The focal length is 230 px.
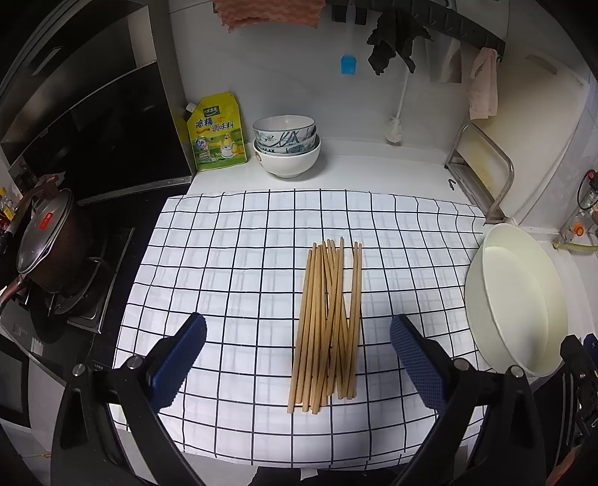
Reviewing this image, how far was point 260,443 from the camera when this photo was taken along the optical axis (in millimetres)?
203

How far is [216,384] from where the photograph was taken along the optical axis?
246 millimetres

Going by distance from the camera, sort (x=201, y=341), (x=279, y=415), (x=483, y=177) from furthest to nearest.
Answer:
(x=483, y=177) > (x=279, y=415) > (x=201, y=341)

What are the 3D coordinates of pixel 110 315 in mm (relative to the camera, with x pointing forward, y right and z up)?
(292, -334, -115)

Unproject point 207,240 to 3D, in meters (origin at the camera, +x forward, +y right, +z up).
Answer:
(0.376, -0.158, 0.017)

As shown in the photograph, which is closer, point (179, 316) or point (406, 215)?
point (179, 316)

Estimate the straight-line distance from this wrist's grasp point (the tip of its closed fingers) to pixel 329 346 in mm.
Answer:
176

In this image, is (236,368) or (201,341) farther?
(236,368)

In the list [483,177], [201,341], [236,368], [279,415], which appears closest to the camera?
[201,341]

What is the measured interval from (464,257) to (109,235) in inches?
29.70

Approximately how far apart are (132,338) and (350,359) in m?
0.321

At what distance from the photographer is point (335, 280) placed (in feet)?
1.081

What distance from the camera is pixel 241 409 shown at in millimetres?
229

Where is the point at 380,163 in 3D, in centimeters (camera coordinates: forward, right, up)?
(51.4, 20.5, 21.8)

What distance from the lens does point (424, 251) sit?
0.363 m

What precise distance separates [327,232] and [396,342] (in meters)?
0.293

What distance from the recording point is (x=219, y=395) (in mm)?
237

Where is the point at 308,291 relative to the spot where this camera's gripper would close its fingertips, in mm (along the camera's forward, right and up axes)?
(191, 15, -22)

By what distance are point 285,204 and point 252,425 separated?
0.358m

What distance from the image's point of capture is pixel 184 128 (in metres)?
0.410

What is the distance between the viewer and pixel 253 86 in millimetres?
385

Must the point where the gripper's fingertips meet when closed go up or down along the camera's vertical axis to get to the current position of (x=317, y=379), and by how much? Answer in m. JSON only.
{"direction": "down", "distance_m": 0.124}

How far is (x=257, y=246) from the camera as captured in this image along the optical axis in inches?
14.54

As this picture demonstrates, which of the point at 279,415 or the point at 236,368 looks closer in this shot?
the point at 279,415

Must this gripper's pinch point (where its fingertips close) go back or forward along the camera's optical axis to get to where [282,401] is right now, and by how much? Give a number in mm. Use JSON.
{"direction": "forward", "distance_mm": 107}

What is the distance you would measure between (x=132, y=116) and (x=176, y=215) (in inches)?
9.88

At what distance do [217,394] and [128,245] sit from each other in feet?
1.127
